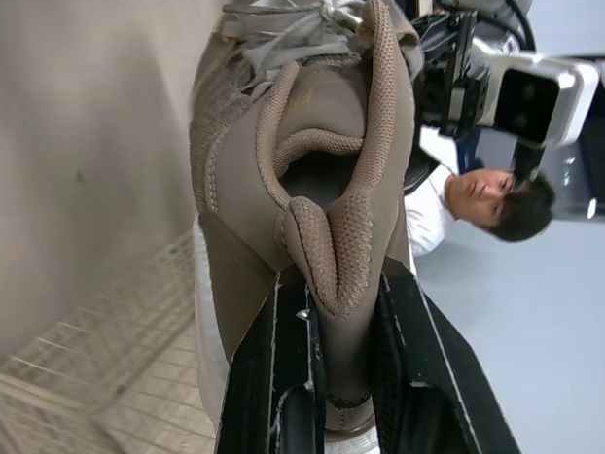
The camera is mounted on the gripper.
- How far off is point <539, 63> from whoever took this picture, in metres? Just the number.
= 0.218
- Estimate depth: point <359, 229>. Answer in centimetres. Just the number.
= 7.3
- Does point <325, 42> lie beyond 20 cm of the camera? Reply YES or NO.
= NO
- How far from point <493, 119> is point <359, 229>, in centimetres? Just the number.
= 21.2
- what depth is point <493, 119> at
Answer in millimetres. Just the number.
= 240
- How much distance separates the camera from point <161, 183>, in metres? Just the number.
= 0.322
